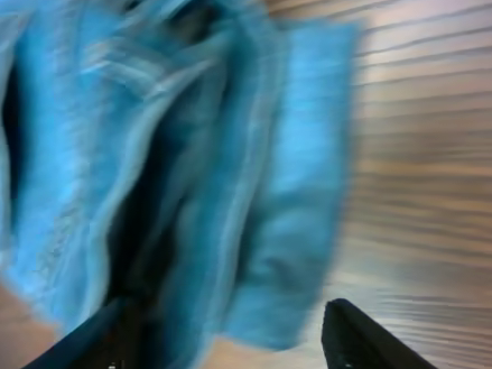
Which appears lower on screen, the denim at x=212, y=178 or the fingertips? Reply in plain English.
In the 2D image, the fingertips appear lower than the denim at x=212, y=178.
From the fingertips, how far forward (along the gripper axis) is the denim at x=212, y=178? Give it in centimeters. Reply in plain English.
10.4 cm from the fingertips.
